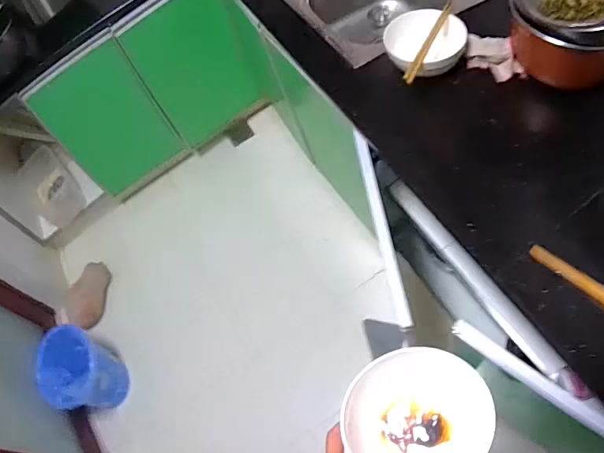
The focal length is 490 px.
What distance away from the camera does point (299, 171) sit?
1.79 meters

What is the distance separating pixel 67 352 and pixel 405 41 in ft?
4.29

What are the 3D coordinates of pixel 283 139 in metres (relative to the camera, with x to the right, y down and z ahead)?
(-0.077, -0.329, 1.849)

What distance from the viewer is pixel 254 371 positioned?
4.638ft

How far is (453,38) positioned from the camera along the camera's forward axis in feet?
2.70

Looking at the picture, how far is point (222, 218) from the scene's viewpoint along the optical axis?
1.77 meters

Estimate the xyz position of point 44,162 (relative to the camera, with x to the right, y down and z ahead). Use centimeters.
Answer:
(-103.7, -22.7, 172.3)

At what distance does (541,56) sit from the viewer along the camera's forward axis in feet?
2.46

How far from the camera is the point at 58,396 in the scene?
1.31 metres

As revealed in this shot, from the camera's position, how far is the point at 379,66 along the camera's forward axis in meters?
0.90

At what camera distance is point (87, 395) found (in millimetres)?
1326

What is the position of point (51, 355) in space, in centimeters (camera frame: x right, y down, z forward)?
(-80.9, 40.4, 135.4)

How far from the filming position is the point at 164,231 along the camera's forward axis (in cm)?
177.6
